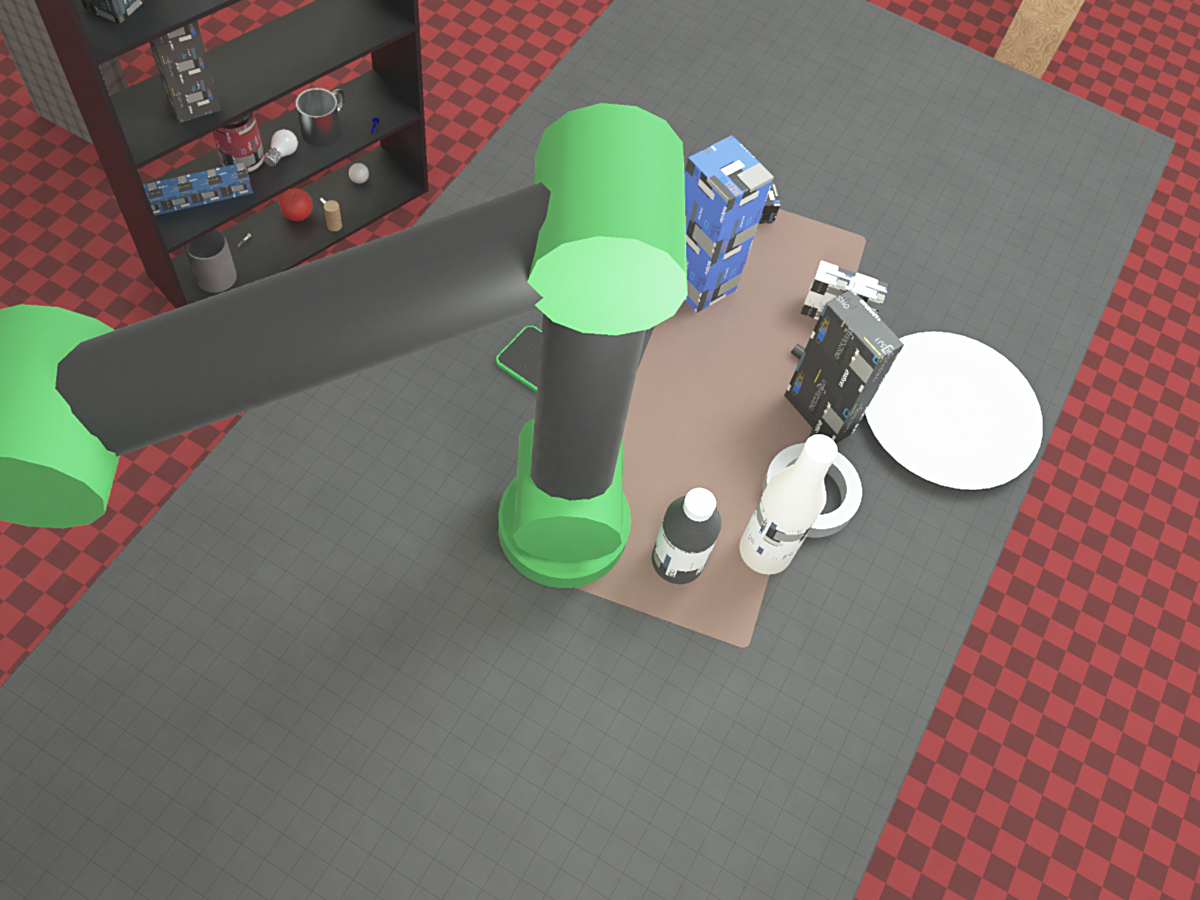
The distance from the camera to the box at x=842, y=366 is 1.2 m.
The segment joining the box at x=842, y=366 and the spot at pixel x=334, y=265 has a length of 0.6 m.
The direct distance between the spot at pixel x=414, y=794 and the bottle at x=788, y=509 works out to 0.5 m.
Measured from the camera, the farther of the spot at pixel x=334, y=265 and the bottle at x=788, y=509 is the bottle at x=788, y=509.
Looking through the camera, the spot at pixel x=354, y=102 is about 2.3 m away.
